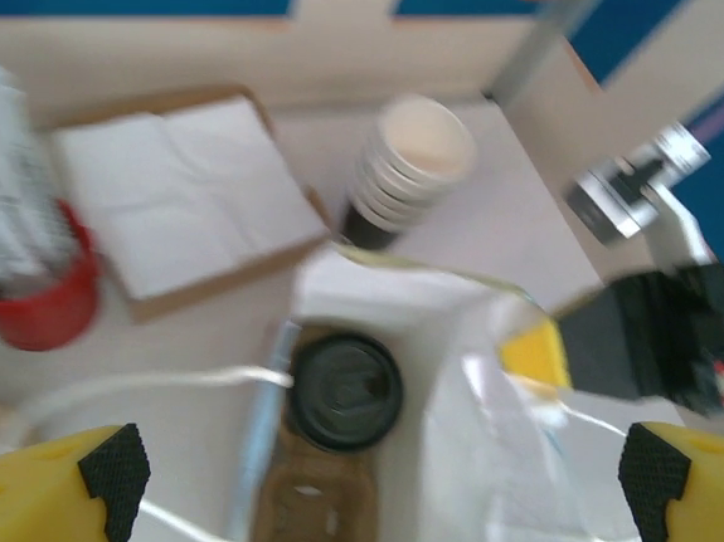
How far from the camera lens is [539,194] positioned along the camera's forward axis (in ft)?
2.397

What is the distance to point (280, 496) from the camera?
43.3 cm

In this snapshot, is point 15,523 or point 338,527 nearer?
point 15,523

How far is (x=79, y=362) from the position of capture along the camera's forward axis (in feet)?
1.453

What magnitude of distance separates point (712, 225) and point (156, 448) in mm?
663

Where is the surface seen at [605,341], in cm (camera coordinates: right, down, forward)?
(11.9, 3.5, 24.0)

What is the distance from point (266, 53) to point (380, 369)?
386 mm

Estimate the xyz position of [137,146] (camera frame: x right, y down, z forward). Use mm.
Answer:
(-227, -126, 502)

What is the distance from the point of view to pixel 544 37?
2.362 feet

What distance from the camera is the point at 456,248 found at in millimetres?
635

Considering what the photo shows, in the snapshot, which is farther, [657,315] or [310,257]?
[310,257]

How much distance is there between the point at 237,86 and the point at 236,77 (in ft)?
0.055

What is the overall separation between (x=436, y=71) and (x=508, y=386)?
1.905ft

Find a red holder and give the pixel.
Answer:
(32, 291)

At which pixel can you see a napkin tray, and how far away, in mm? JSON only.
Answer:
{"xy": [189, 203], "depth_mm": 496}

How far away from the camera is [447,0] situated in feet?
1.993

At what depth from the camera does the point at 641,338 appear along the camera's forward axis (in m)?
0.239

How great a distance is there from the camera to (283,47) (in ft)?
1.875
